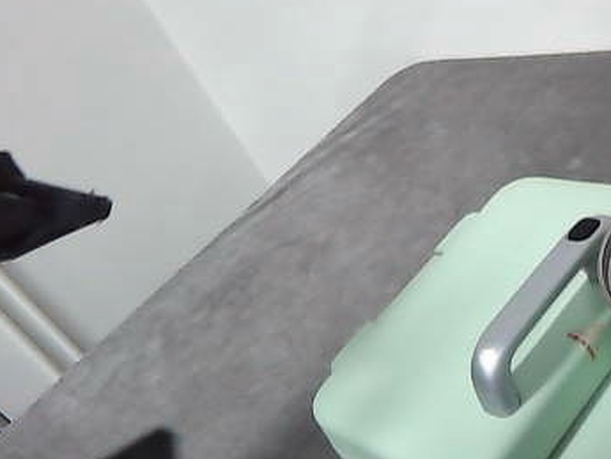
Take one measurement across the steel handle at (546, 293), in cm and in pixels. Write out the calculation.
True span ~ 13.0 cm
Opposite edges: (481, 403), (593, 216)
Span in pixels = sqrt((593 - 481)**2 + (403 - 216)**2) = 218 px
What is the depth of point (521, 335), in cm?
43.7
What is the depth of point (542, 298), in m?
0.445
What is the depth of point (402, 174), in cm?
90.1
